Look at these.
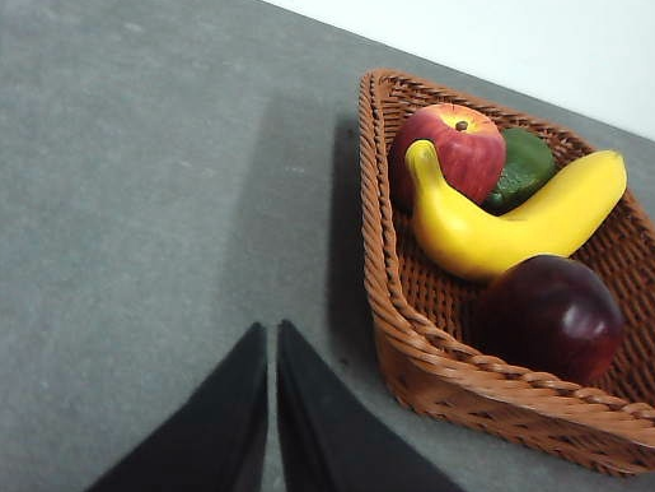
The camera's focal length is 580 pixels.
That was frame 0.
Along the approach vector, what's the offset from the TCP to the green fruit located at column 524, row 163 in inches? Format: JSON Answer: {"answer_in": 10.5}
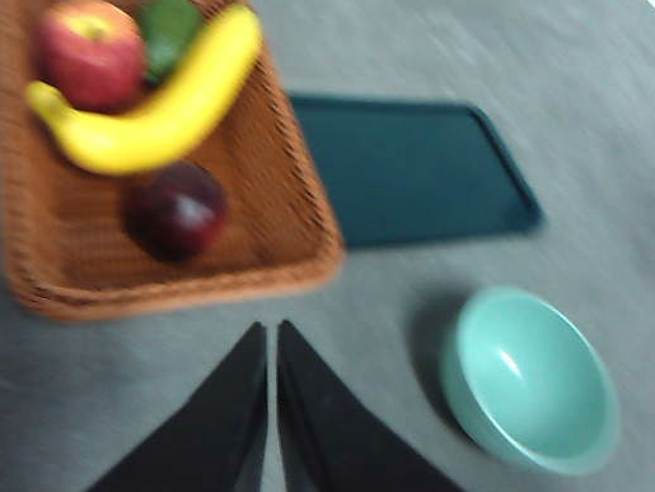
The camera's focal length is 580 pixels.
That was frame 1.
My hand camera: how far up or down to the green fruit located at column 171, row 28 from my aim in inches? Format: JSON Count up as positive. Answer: {"up_in": 1.6}
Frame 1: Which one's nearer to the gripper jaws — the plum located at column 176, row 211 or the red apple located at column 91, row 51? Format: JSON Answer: {"answer": "plum"}
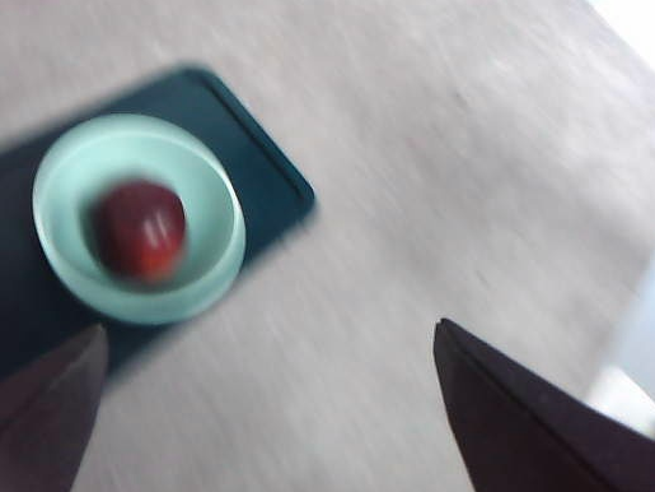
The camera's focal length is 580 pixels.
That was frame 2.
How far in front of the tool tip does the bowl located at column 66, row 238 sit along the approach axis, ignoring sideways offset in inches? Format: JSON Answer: {"answer_in": 8.9}
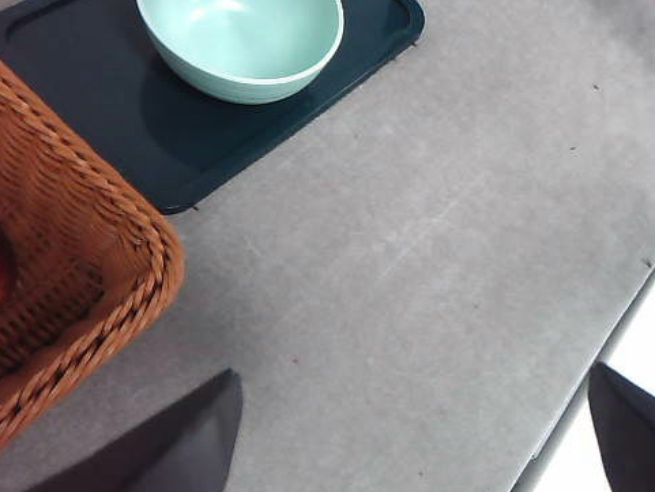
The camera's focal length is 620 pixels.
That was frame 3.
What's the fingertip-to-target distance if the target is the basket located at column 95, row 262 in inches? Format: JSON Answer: {"answer_in": 10.4}
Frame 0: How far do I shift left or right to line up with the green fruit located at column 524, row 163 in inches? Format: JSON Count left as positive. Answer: {"left_in": -6.6}
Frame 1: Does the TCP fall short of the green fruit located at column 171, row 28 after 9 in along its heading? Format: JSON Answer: {"answer": true}
